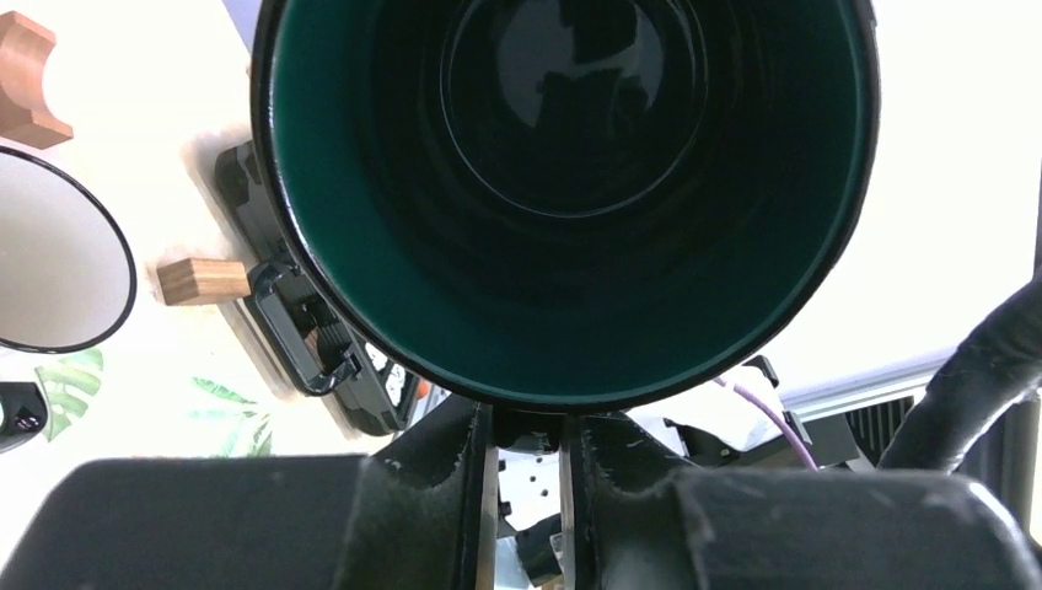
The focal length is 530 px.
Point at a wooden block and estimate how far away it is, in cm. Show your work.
Position in the image: (200, 282)
Edges: (202, 259), (204, 303)
Span in pixels = sqrt((204 - 202)**2 + (303 - 259)**2) = 44 px
Physical span ~ 3.4 cm
Distance from the camera = focal length * physical span / span in pixels = 530 * 3.4 / 44 = 41.0 cm
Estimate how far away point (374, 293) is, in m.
0.107
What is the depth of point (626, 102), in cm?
13.6
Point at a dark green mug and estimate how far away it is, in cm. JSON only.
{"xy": [565, 171], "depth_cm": 14.5}
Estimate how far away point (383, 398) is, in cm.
57.1
